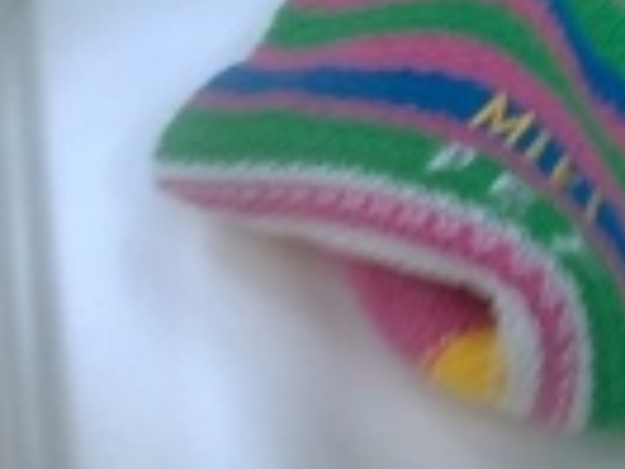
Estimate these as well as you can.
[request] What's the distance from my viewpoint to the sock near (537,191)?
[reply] 203 mm
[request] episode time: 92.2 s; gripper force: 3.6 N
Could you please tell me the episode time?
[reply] 92.2 s
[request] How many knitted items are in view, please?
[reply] One.
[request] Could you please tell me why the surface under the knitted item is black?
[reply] The surface under the knitted item is actually white, not black.
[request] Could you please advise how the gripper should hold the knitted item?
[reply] Gently pinch the fabric.
